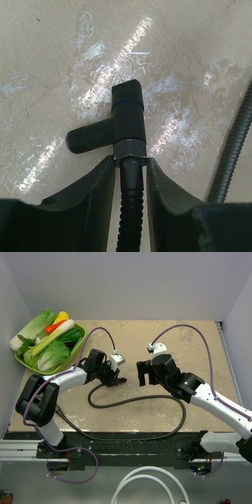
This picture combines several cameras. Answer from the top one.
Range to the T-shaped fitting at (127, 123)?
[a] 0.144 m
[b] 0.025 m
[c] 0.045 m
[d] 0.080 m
a
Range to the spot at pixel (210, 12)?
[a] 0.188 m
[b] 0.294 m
a
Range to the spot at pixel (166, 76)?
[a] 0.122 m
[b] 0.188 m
b
